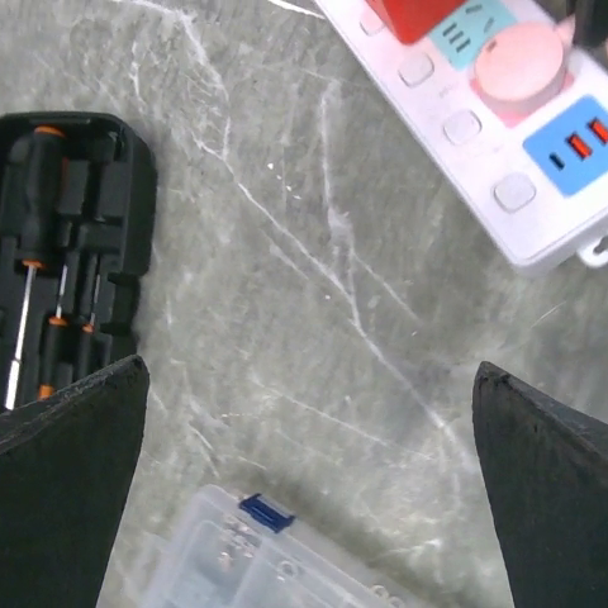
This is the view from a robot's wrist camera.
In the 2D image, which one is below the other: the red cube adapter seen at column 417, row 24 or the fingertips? the fingertips
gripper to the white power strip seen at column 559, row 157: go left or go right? right
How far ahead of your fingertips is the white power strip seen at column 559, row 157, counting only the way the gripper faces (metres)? 0.113 m
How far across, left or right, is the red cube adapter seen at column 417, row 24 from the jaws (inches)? 1.8 in right
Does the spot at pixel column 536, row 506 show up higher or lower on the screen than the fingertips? lower
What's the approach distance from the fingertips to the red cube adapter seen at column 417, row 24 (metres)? 0.190 m
